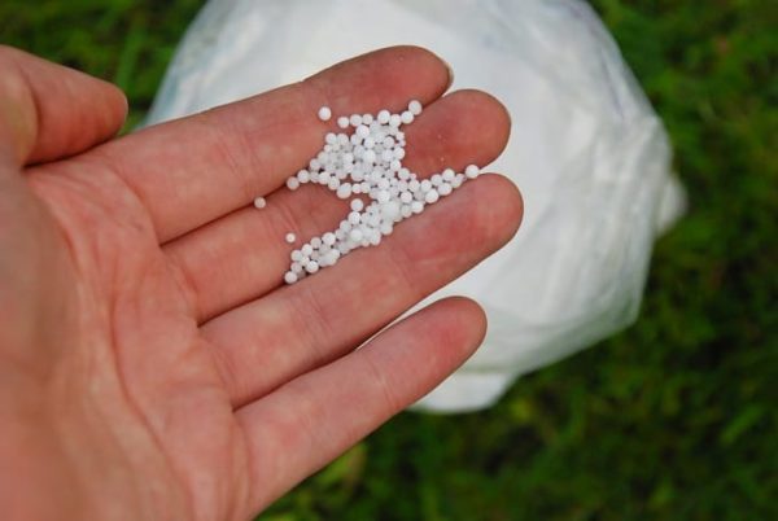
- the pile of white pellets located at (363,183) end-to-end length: 49 millimeters.
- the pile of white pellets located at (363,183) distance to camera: 334 millimeters.
